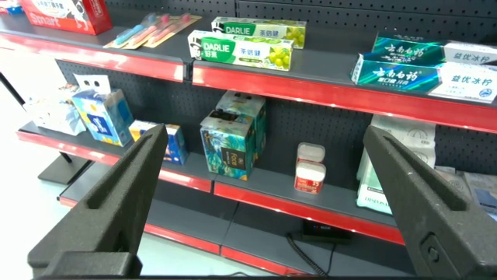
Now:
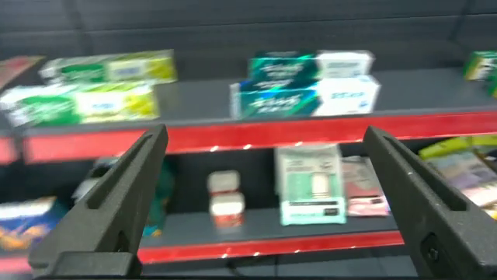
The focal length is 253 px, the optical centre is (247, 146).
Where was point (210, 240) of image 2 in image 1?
[287, 197]
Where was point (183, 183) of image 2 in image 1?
[272, 146]
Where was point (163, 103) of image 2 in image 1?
[294, 62]
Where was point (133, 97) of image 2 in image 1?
[278, 49]
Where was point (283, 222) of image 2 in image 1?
[358, 203]
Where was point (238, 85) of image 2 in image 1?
[362, 55]
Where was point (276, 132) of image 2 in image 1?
[390, 102]
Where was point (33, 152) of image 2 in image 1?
[197, 77]
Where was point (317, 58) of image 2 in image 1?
[443, 46]
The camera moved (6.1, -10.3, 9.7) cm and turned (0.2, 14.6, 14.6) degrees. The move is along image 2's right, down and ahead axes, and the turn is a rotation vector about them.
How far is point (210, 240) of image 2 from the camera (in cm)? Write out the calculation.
Match in image 1: (287, 197)
Lens distortion: small
With the camera's turn undone = (287, 197) rotated by (-0.2, -14.6, -14.6) degrees = (234, 194)
Disparity in y = 194 − 240 = -46 px
Pixels from centre = 194 − 146 = 48 px
Depth = (focal length × move down − pixels from centre × move ahead) ÷ disparity = (253 × (-10.3) − 48 × 9.7) ÷ (-46) = (-2605.9 − 465.6) ÷ (-46) = -3071.5 ÷ (-46) = 66.8 cm
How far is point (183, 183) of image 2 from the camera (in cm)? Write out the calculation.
Match in image 1: (272, 146)
Lens distortion: small
With the camera's turn undone = (272, 146) rotated by (-0.2, -14.6, -14.6) degrees = (207, 149)
Disparity in y = 149 − 183 = -34 px
Pixels from centre = 149 − 146 = 3 px
Depth = (focal length × move down − pixels from centre × move ahead) ÷ disparity = (253 × (-10.3) − 3 × 9.7) ÷ (-34) = (-2605.9 − 29.1) ÷ (-34) = -2635 ÷ (-34) = 77.5 cm
